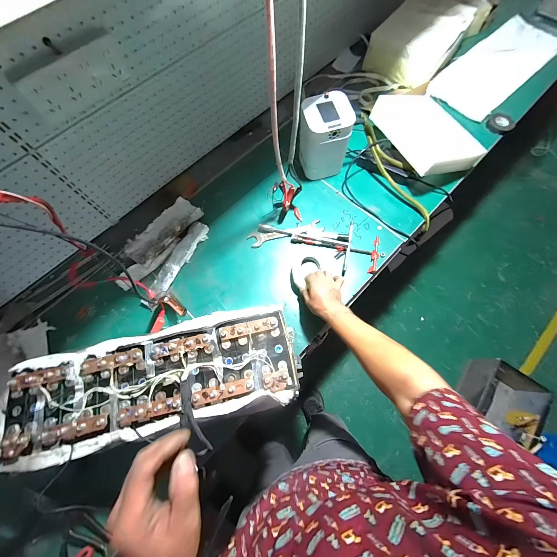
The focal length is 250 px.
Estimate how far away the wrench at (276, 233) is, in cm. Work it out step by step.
Edge pixels: (254, 239), (318, 219)
Physical size parallel to the image plane ≈ 20.6 cm
Size in the image = √((318 - 254)² + (239 - 219)²) = 67 px
Distance = focal length · physical size / size in the image = 250 · 20.6 / 67 = 76.9 cm
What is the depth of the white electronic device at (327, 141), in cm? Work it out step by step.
Edge pixels: (329, 91), (325, 178)
Physical size parallel to the image plane ≈ 26.2 cm
Size in the image = √((329 - 325)² + (178 - 91)²) = 87 px
Distance = focal length · physical size / size in the image = 250 · 26.2 / 87 = 75.3 cm
